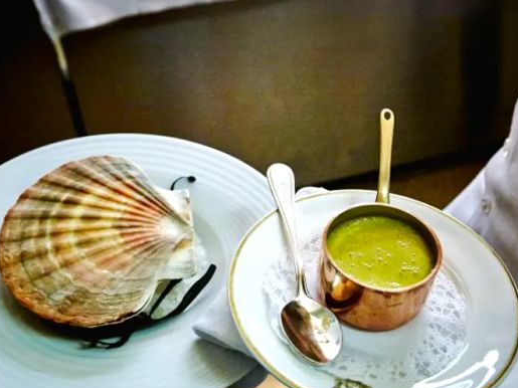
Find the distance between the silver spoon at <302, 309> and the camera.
About 0.564 m.

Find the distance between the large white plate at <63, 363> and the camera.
About 0.567 m.

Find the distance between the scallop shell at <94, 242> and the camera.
About 0.628 m.

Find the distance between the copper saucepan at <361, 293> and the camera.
About 0.545 m.

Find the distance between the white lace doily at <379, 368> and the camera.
About 0.550 m.

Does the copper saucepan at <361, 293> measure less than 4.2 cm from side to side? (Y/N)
N.

